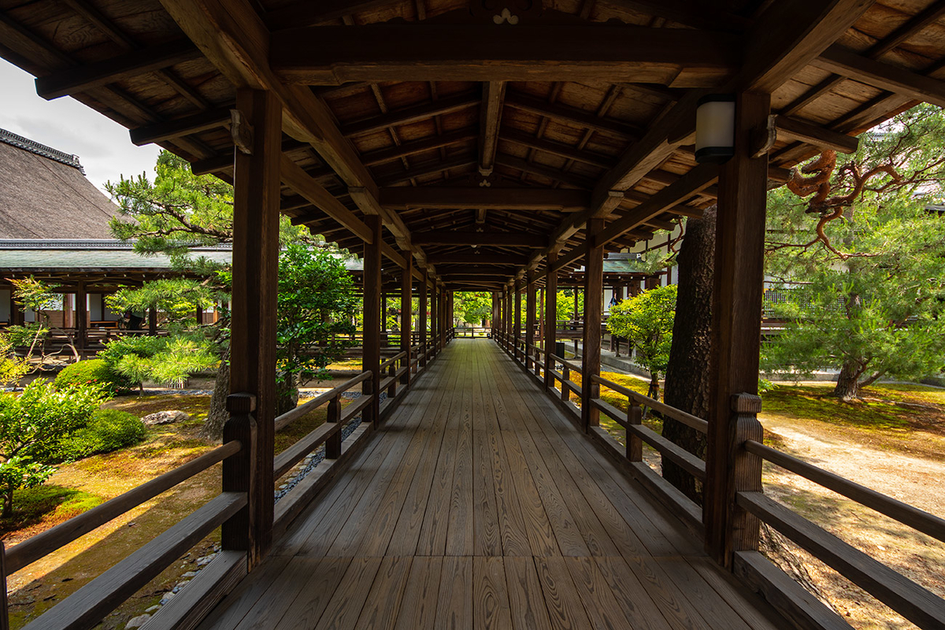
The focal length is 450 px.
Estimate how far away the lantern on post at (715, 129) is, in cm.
240.6
